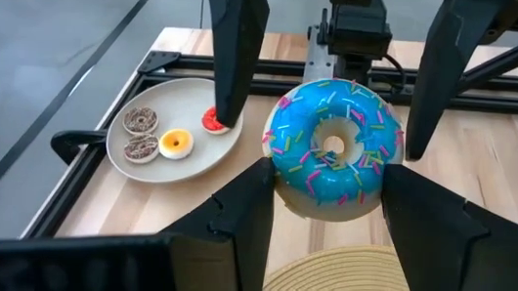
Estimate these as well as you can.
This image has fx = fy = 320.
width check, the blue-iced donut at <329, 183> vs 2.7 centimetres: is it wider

Yes.

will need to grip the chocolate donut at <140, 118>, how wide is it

5.0 centimetres.

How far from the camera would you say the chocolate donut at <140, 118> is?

48.5 centimetres.

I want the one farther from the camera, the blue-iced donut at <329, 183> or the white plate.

The white plate.

